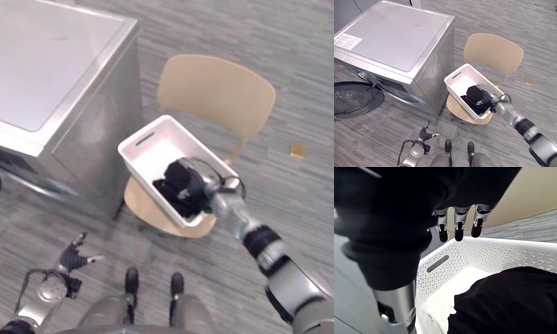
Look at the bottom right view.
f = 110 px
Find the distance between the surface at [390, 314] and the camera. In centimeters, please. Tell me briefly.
In camera coordinates, the surface at [390, 314] has a depth of 8.3 cm.
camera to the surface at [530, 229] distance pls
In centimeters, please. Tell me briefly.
The camera sees the surface at [530, 229] at a depth of 38.0 cm.
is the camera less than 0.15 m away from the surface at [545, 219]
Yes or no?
no
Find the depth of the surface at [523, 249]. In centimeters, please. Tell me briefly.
Measured from the camera, the surface at [523, 249] is 25.7 cm away.
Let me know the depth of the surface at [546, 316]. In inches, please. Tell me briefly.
The surface at [546, 316] sits 4.5 in from the camera.
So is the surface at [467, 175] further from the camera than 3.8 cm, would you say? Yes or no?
yes
